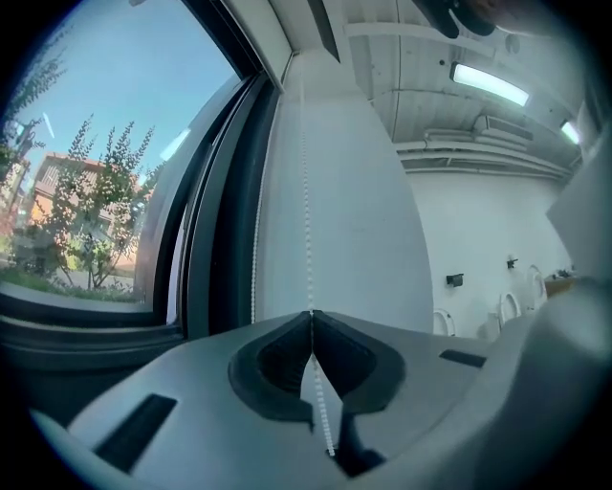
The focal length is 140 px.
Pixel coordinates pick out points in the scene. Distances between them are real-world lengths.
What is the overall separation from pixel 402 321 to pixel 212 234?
9.82 inches

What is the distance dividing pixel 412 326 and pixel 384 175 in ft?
0.618

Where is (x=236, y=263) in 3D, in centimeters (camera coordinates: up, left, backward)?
(-2.6, 9.1, -17.2)

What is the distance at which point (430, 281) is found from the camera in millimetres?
127

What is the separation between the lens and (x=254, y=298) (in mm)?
190

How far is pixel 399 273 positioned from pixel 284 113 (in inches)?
16.50

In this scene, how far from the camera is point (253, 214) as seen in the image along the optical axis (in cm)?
20.5

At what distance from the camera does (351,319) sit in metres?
0.089

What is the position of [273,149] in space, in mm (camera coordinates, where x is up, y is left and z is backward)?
(189, 71, -259)

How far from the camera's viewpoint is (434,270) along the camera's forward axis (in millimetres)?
1276

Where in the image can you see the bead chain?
(307,201)

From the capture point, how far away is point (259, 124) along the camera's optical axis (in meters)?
0.242

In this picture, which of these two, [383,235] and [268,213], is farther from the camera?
[268,213]

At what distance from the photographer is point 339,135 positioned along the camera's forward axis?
21.2 centimetres

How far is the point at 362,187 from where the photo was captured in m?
0.178

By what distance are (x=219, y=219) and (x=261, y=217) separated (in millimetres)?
65

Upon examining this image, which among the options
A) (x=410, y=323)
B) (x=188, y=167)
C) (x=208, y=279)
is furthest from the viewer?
(x=188, y=167)

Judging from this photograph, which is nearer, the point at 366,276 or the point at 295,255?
the point at 366,276
